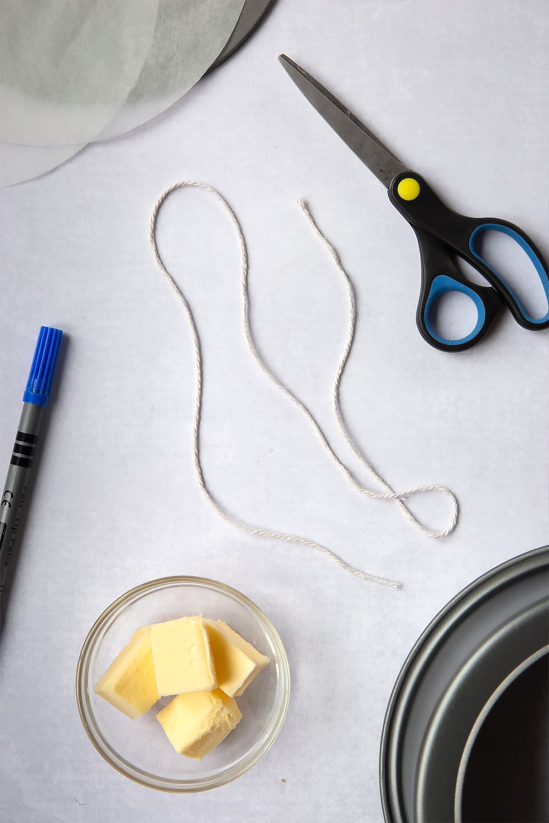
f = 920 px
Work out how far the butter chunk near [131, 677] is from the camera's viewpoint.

around 42.1 cm

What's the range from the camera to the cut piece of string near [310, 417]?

around 45.7 cm

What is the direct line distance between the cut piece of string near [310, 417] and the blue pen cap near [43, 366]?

around 13.5 cm

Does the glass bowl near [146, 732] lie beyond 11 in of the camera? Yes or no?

yes

